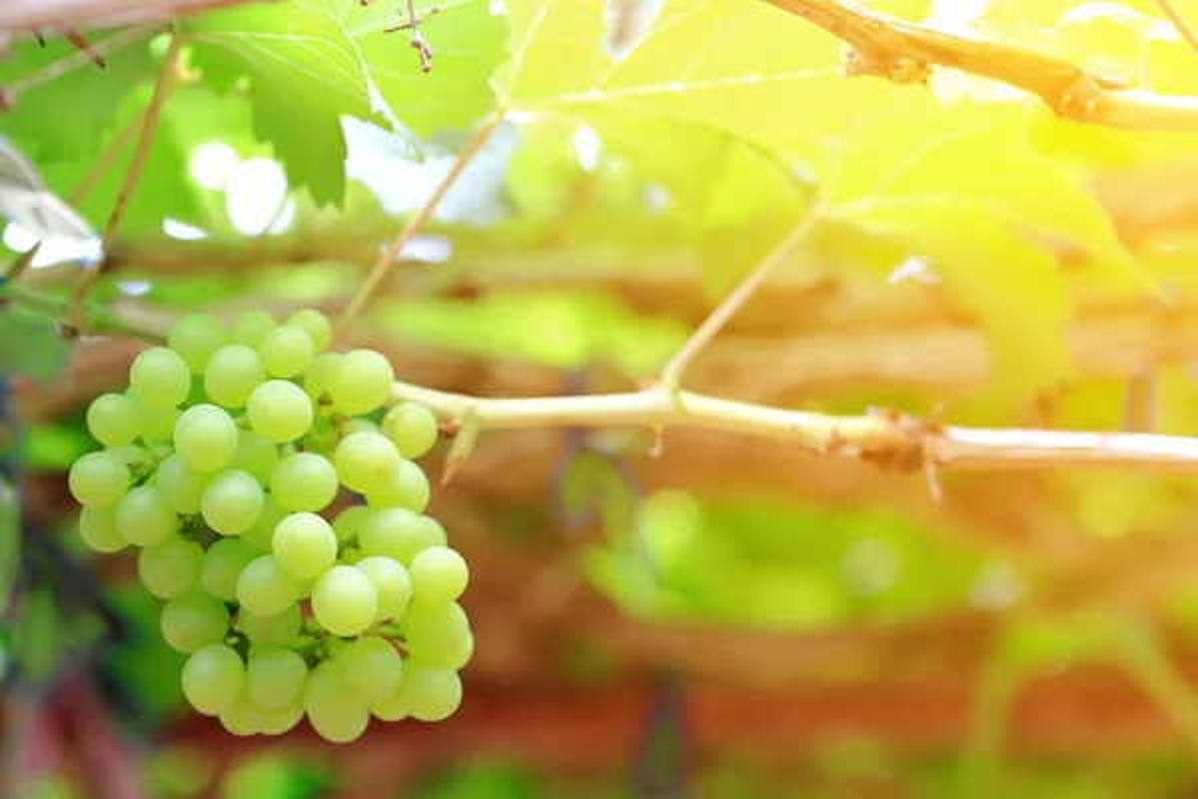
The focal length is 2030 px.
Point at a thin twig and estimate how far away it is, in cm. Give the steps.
Location: (130, 174)
Edge pixels: (72, 322), (182, 36)
Size in the image = √((182 - 72)² + (322 - 36)²) = 306 px
True size ≈ 8.4 cm
Distance from the camera = focal length · true size / size in the image = 2030 · 8.4 / 306 = 55.7 cm
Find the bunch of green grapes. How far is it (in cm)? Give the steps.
Location: (274, 534)
Edge pixels: (170, 334), (394, 718)
Size in the image = √((394 - 170)² + (718 - 334)²) = 445 px
True size ≈ 11.4 cm
Distance from the camera = focal length · true size / size in the image = 2030 · 11.4 / 445 = 52.0 cm
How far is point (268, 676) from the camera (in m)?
0.513
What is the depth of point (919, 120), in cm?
65.2
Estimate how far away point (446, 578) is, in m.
0.516
